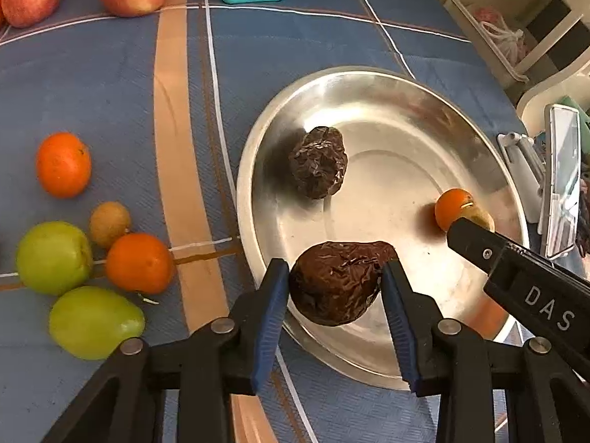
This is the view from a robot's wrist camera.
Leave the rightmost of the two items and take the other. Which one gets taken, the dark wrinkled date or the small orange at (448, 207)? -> the dark wrinkled date
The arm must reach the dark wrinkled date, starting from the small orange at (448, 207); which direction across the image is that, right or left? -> left
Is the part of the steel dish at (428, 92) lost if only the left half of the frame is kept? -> yes
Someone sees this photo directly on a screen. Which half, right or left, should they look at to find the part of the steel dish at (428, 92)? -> right
